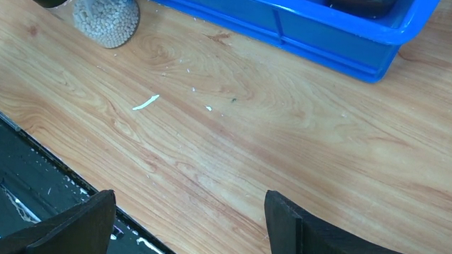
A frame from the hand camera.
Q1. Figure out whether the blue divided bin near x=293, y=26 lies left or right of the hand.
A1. right

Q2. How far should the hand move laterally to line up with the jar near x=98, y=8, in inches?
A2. 3.7 inches left

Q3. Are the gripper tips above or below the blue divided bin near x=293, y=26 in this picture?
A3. below

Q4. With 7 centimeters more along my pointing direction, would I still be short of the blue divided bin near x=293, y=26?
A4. yes

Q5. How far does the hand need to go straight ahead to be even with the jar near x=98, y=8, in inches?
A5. 8.6 inches

